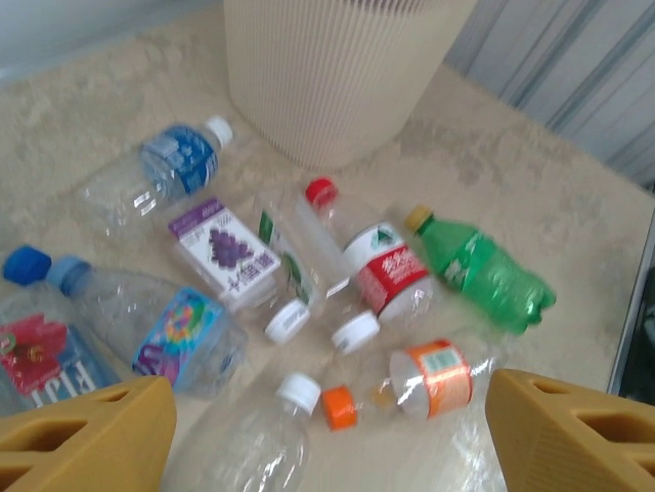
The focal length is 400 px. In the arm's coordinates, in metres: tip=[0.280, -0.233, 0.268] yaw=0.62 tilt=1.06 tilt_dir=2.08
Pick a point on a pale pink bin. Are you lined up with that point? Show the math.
Pale pink bin: pixel (338, 72)
Where the gripper would land if it went straight down: (262, 467)
Gap right in the image: about 0.032 m
Gap up in the image: about 0.298 m
Image right, in the arm's axes = (cos(yaw), sin(yaw)) = (cos(0.62), sin(0.62)) = (0.814, 0.581)
Image up, in the arm's axes = (-sin(yaw), cos(yaw)) = (-0.581, 0.814)
Move = gap right * image right + gap up * image up = 0.032 * (0.814, 0.581) + 0.298 * (-0.581, 0.814) = (-0.147, 0.261) m
Target = tip + move = (0.280, -0.233) + (-0.147, 0.261) = (0.133, 0.028) m
Distance to move = sqrt((-0.147)^2 + 0.261^2) = 0.300 m
Lined up (within 0.02 m)? 0.300 >= 0.02, so no
